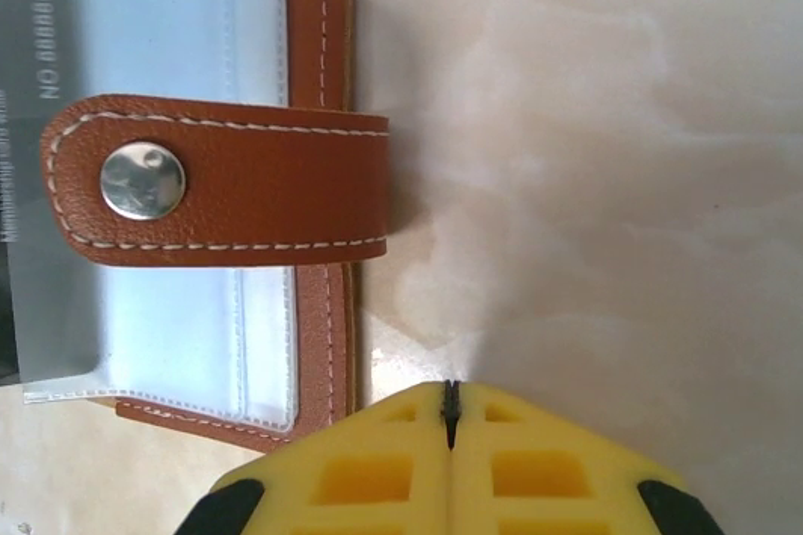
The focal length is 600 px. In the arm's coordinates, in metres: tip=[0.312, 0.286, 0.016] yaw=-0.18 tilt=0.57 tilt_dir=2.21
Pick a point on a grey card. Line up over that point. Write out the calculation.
Grey card: at (5, 275)
Going straight down, the gripper lands at: (467, 401)
Offset right in the image: about -0.090 m
Offset up in the image: about 0.017 m
Image right, in the arm's axes = (cos(yaw), sin(yaw)) = (cos(-0.18), sin(-0.18)) = (0.984, -0.179)
Image up, in the arm's axes = (-sin(yaw), cos(yaw)) = (0.179, 0.984)
Move = offset right * image right + offset up * image up = -0.090 * (0.984, -0.179) + 0.017 * (0.179, 0.984) = (-0.086, 0.033) m
New position = tip + move = (0.312, 0.286) + (-0.086, 0.033) = (0.226, 0.319) m
Distance to move = sqrt((-0.086)^2 + 0.033^2) = 0.092 m
Already lined up (within 0.02 m)? 0.092 >= 0.02, so no
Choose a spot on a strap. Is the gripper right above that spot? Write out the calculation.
Strap: at (216, 185)
Going straight down, the gripper lands at: (467, 401)
Offset right in the image: about -0.021 m
Offset up in the image: about 0.037 m
Image right, in the arm's axes = (cos(yaw), sin(yaw)) = (cos(-0.18), sin(-0.18)) = (0.984, -0.179)
Image up, in the arm's axes = (-sin(yaw), cos(yaw)) = (0.179, 0.984)
Move = offset right * image right + offset up * image up = -0.021 * (0.984, -0.179) + 0.037 * (0.179, 0.984) = (-0.014, 0.040) m
New position = tip + move = (0.312, 0.286) + (-0.014, 0.040) = (0.298, 0.326) m
Distance to move = sqrt((-0.014)^2 + 0.040^2) = 0.042 m
Lined up (within 0.02 m)? 0.042 >= 0.02, so no
